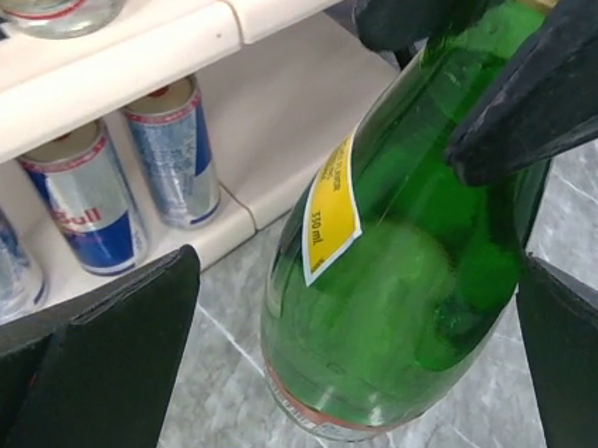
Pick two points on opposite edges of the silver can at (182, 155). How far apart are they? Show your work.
Real size ≈ 4.7 cm
Opposite edges: (144, 168), (209, 146)
Apparent size = √((209 − 144)² + (168 − 146)²) = 69 px
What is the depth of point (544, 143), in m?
0.081
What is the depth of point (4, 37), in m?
0.263
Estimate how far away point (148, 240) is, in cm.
42.0
